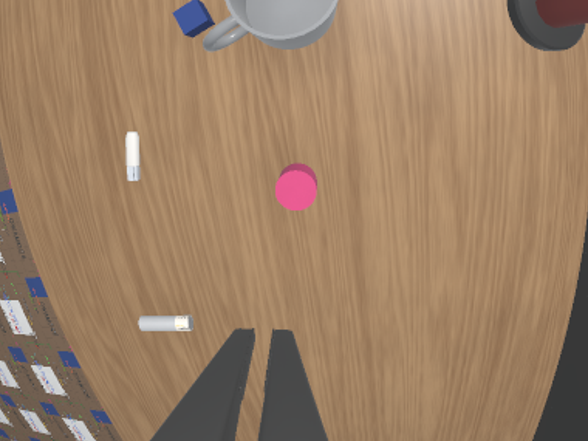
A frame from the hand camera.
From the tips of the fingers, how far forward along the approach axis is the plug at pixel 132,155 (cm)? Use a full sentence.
In the gripper's forward direction, the gap from the tips to the plug at pixel 132,155 measures 24.3 cm.
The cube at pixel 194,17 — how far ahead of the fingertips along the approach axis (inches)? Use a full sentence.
Ignoring sideways offset, the cube at pixel 194,17 is ahead of the fingertips along the approach axis by 9.0 in.
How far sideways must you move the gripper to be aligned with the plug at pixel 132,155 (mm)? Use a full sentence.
The lateral shift required before the jaws line up with the plug at pixel 132,155 is 161 mm left.
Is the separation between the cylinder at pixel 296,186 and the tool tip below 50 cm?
Yes
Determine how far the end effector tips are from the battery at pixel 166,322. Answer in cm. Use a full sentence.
The gap between the jaw tips and the battery at pixel 166,322 is about 32.9 cm.
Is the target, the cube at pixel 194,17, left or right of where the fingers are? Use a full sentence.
The lateral correction needed for the cube at pixel 194,17 is to the left.
